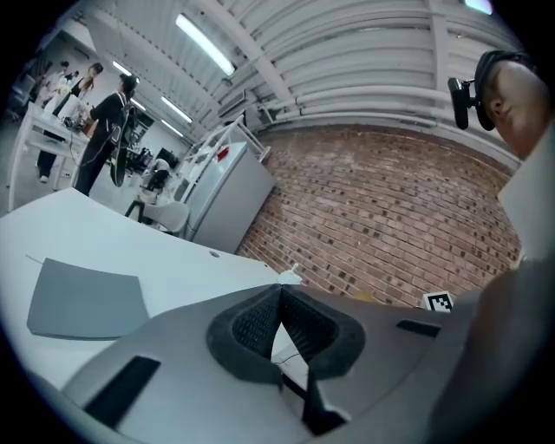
So how far away from us is point 191,220 in this picture?
1: 630mm
2: 2560mm
3: 1005mm
4: 1604mm
=> 3
Tell me the distance from the camera to point 322,214.
1: 2145mm
2: 1094mm
3: 1532mm
4: 782mm
=> 2
Which sits further from the lens, point 366,269 or point 352,140?
1: point 366,269
2: point 352,140
=> 2
Is point 205,125 nearer than 2000mm to the camera or not?
1: Yes
2: No
=> 2
